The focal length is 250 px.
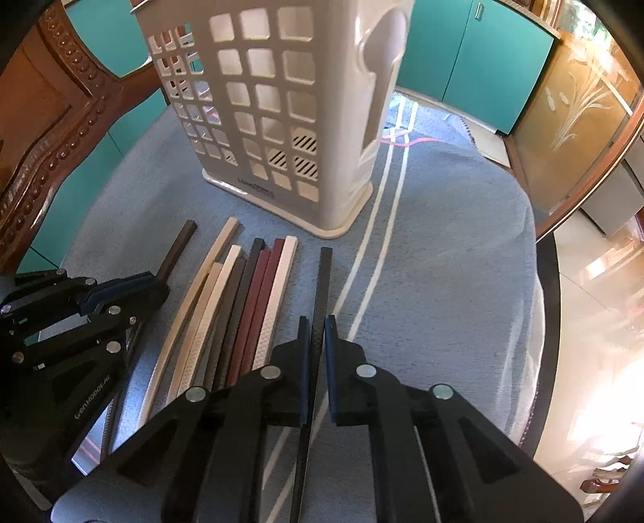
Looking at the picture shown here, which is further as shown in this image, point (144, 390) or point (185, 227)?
point (185, 227)

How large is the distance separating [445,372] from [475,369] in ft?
0.07

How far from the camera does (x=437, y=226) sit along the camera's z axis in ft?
0.49

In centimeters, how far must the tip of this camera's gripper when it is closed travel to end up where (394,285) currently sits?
4.8

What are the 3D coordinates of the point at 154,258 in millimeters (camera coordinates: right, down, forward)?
(-108, -2, 139)

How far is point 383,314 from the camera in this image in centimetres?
12.7

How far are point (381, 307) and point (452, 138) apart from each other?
0.562ft

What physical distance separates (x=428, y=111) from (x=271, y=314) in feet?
0.78

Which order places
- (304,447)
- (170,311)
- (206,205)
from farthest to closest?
(206,205)
(170,311)
(304,447)

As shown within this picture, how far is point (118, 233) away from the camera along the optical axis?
5.66 inches

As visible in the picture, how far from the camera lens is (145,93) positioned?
147 mm

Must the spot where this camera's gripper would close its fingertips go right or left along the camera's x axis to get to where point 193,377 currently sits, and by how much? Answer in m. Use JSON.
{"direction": "left", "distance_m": 0.068}

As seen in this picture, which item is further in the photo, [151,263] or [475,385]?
[151,263]

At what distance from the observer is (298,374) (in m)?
0.08

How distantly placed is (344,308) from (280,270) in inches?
1.57

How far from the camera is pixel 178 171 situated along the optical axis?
17.0cm

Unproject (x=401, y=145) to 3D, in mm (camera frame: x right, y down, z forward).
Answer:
(71, -100, 188)

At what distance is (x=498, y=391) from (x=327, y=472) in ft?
0.35

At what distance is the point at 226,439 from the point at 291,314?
3.35 inches

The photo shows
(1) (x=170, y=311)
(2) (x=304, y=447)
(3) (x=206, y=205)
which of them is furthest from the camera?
(3) (x=206, y=205)

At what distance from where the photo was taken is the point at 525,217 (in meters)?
0.15

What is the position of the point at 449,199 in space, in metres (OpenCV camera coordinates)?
(0.096, -0.045, 0.159)

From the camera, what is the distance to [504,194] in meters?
0.15

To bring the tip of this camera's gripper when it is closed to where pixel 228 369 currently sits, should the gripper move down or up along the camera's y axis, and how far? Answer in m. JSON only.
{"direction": "down", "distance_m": 0.020}

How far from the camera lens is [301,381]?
73mm

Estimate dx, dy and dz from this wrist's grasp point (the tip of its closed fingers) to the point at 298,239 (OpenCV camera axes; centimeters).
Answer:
(-1.3, -5.0, 1.8)

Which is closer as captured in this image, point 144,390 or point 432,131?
point 144,390
